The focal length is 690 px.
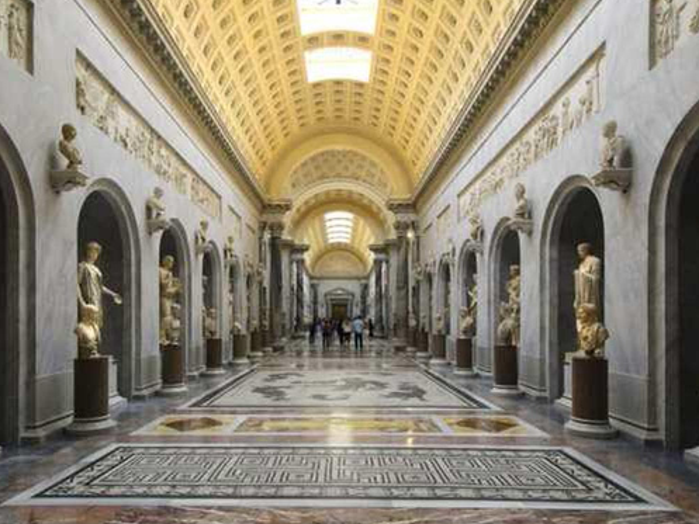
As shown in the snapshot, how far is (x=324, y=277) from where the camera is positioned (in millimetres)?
70331

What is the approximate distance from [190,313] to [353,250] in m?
52.1

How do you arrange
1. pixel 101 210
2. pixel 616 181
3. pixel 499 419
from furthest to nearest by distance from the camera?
pixel 101 210
pixel 499 419
pixel 616 181

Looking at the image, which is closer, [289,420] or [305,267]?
[289,420]

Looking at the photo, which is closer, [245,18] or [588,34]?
[588,34]

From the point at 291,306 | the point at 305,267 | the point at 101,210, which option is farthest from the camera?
the point at 305,267

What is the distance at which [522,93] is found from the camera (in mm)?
15657

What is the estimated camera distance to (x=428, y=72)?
79.3ft

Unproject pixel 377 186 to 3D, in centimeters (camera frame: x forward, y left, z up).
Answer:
(3823, -156, 423)

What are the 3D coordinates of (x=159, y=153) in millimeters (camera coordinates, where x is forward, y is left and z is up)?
(16227, 4494, 2566)

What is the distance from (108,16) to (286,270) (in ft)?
95.6

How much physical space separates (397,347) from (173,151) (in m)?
17.7

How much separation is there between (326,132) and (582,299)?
85.7 feet

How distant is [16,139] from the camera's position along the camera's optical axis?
8.80 metres

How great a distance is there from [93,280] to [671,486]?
8.43 m

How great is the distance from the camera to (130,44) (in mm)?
13874

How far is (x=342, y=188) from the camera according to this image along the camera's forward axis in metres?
39.4

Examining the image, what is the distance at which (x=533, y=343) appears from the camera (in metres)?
14.0

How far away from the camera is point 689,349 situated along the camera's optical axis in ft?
28.2

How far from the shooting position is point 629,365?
31.0ft

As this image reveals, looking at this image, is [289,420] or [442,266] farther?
[442,266]

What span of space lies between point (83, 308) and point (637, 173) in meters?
8.21

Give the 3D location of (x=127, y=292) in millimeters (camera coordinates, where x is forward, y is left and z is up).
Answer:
(13748, 4427, -612)
